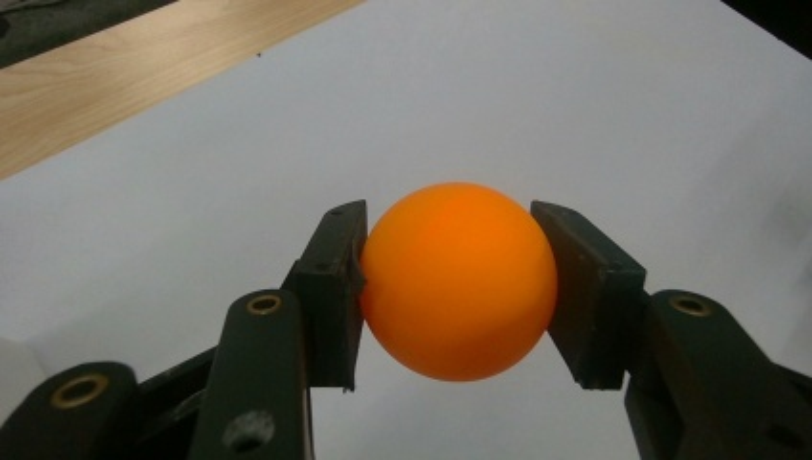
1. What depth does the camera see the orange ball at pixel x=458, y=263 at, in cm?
8.0cm.
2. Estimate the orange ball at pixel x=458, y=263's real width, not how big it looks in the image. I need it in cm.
About 3.9cm across.
